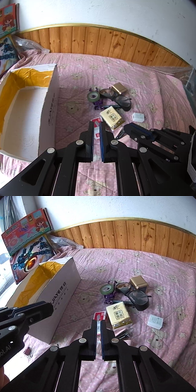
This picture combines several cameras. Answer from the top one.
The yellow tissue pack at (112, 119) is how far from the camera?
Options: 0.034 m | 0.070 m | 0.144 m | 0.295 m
0.295 m
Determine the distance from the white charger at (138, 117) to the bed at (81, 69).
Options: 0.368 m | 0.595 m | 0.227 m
0.368 m
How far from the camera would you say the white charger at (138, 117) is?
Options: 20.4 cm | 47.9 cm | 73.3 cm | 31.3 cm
31.3 cm
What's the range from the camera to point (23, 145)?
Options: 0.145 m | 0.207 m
0.207 m
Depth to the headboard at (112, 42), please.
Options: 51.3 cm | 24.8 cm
51.3 cm
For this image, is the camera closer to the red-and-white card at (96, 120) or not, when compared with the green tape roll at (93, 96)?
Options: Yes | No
Yes
